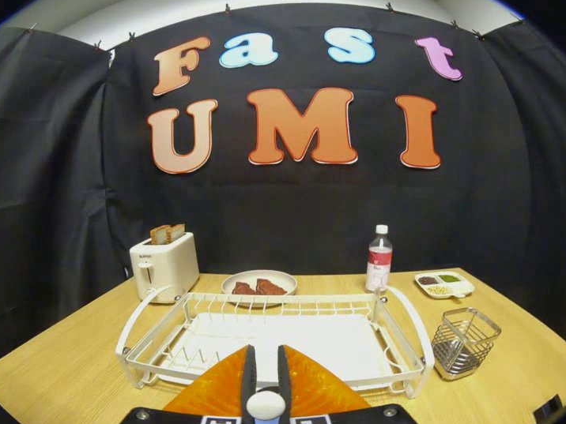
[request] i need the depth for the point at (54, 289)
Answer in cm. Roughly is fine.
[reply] Depth: 62 cm.
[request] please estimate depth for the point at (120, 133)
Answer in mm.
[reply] Looks like 833 mm.
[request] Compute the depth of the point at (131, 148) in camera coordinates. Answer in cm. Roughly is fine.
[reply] That's 83 cm.
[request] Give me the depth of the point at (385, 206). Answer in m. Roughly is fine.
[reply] It's 0.77 m away.
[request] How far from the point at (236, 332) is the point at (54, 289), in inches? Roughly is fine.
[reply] approx 30 in
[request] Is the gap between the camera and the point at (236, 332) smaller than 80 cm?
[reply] Yes
